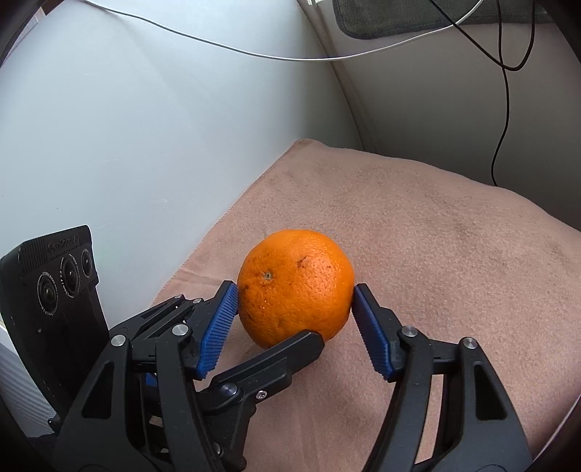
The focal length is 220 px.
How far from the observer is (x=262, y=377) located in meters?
0.074

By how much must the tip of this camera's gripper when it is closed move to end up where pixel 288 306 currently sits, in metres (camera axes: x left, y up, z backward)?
(0.003, 0.000, 0.027)

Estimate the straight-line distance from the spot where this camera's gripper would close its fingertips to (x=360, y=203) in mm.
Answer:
100

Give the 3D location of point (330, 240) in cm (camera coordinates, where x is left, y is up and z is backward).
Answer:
(-2.1, -0.6, -12.2)

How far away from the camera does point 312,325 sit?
10.2 cm

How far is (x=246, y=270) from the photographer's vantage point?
12.0 cm

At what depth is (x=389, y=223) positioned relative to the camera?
16.2 cm

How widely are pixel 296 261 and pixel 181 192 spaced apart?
0.161m

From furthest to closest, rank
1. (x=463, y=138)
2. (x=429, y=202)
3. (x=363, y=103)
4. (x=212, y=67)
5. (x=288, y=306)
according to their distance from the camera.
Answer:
(x=363, y=103)
(x=463, y=138)
(x=212, y=67)
(x=429, y=202)
(x=288, y=306)

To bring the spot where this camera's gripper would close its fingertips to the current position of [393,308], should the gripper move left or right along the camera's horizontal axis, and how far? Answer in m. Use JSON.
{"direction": "right", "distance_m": 0.063}

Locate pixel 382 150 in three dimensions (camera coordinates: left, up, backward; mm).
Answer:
(-167, 146, -374)

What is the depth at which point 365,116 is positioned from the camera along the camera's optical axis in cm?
33.9

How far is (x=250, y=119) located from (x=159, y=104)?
0.105 meters

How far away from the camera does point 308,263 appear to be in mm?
108

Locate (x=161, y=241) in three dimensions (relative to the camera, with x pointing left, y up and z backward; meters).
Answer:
(0.138, -0.012, -0.206)

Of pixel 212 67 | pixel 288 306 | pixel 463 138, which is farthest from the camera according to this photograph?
pixel 463 138

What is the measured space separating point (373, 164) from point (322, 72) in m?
0.185

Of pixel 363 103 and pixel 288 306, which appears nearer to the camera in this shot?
pixel 288 306

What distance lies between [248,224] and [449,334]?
0.679 feet

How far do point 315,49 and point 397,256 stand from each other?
11.96 inches

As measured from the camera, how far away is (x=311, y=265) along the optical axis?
0.353 ft

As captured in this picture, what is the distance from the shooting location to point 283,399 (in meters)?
0.117

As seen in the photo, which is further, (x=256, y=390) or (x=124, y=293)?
(x=124, y=293)

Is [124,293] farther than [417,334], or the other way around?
[124,293]

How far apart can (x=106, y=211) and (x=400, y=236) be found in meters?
0.255

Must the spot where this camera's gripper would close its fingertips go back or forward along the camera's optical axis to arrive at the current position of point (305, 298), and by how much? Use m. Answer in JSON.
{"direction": "back", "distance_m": 0.027}

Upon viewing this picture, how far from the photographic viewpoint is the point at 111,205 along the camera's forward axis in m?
0.157
